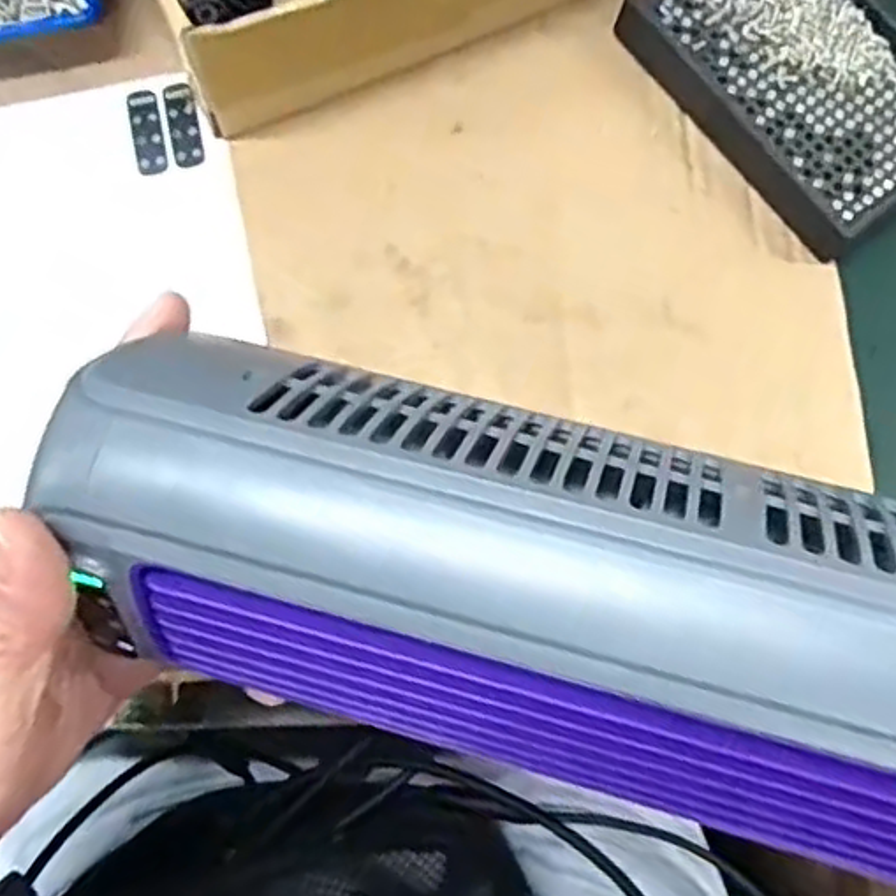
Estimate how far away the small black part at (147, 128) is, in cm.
41.1
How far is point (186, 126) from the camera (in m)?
0.41
